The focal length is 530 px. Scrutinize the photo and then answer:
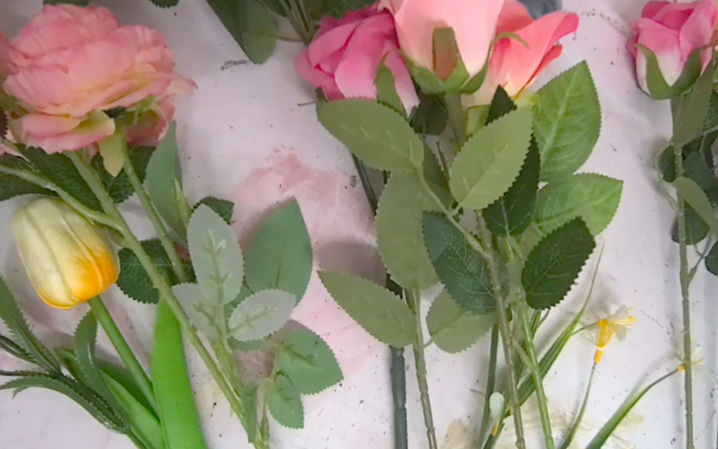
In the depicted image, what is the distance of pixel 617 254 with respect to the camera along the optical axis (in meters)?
0.344

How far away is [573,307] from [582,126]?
0.112 metres

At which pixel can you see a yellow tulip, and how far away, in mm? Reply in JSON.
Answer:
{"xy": [64, 254], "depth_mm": 221}

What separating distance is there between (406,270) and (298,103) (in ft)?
0.335

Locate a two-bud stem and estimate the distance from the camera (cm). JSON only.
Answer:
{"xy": [701, 32], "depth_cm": 32.6}

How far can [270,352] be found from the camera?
0.264 m

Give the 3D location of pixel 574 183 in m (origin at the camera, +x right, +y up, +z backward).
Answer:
(0.117, 0.020, -0.282)

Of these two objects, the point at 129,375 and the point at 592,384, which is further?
the point at 592,384

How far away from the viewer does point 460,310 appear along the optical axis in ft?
0.861

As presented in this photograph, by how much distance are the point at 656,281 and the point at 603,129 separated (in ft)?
0.342

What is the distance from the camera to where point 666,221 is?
36.1 cm

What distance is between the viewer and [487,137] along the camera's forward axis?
8.97 inches

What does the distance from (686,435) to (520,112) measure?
0.272 metres

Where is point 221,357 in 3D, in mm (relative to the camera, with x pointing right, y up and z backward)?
(-61, -57, -240)

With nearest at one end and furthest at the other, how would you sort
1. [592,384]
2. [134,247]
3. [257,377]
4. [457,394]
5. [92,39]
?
[92,39], [134,247], [257,377], [457,394], [592,384]

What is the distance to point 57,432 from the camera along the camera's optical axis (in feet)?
0.783

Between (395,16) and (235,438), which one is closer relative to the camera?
(395,16)

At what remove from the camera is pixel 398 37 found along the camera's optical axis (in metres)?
0.238

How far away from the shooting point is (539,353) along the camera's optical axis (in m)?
0.316
